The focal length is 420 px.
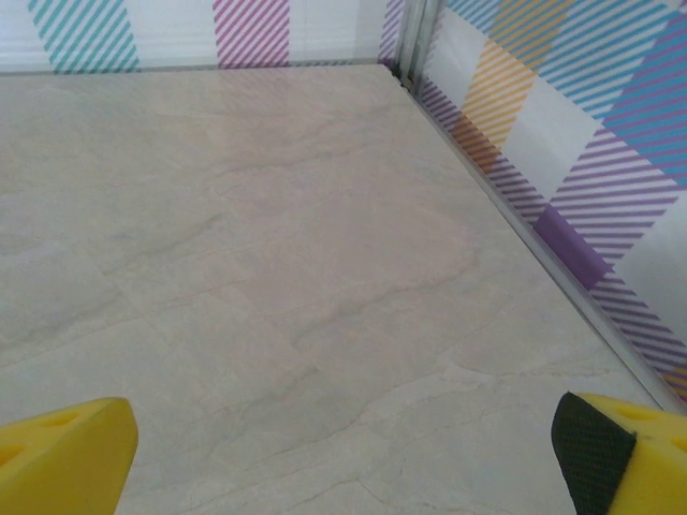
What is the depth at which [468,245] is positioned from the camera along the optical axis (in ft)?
1.13

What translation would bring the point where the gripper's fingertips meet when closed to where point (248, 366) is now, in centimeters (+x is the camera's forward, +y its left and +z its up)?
(16.0, 5.5, -2.9)

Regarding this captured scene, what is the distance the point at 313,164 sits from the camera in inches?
15.36

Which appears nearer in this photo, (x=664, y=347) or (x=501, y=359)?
(x=501, y=359)

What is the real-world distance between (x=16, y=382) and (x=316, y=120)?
13.23 inches

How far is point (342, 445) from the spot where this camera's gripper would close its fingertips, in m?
0.15

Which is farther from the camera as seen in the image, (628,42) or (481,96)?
(481,96)

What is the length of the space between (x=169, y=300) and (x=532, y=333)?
249mm

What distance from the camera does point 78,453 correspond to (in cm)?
7.4

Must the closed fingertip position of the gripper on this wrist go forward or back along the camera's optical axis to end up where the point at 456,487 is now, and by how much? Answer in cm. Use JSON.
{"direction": "forward", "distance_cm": 12.8}

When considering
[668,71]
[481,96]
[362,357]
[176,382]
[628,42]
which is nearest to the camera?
[176,382]

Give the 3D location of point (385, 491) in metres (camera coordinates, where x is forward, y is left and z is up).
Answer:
(0.216, -0.024, -0.120)

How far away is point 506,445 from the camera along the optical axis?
239 mm

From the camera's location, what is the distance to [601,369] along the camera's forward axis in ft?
0.92

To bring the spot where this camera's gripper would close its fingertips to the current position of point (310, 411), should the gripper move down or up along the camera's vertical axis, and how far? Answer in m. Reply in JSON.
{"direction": "down", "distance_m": 0.052}

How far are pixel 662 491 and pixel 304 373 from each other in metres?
0.20

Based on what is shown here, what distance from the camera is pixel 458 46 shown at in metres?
0.50

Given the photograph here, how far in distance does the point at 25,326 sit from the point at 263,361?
0.475 ft

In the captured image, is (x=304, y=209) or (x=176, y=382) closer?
(x=176, y=382)

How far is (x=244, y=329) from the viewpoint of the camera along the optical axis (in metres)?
0.27

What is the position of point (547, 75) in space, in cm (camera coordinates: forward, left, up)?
(39.3, -19.7, 17.3)

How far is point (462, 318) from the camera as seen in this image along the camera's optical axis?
294mm

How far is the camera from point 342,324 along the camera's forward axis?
27.9 cm

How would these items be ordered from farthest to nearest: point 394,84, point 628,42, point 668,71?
point 394,84, point 628,42, point 668,71

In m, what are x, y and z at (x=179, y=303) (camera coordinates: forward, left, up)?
(0.275, 0.104, -0.029)

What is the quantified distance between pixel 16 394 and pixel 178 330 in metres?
0.09

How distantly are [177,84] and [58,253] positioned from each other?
0.25 m
